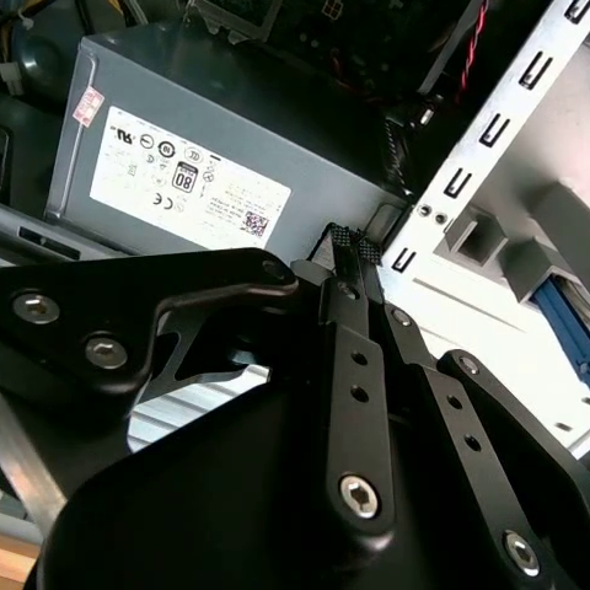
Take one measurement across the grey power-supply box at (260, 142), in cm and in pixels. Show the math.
Real span ≈ 14.9 cm
Edge pixels: (63, 132), (389, 150)
Apparent span = √((389 - 63)² + (150 - 132)²) = 326 px
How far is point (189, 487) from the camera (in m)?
0.063
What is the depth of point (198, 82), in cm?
19.5
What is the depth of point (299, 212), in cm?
20.7
